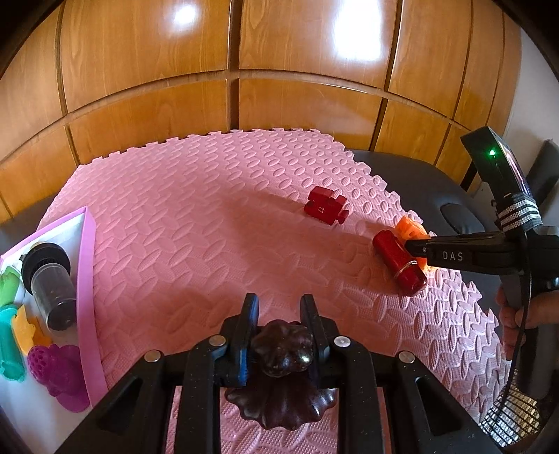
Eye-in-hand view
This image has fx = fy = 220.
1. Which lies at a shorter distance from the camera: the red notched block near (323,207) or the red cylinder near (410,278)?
That would be the red cylinder.
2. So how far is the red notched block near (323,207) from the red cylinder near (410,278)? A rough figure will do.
Roughly 11 cm in a straight line.
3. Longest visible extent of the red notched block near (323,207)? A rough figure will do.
About 5 cm.
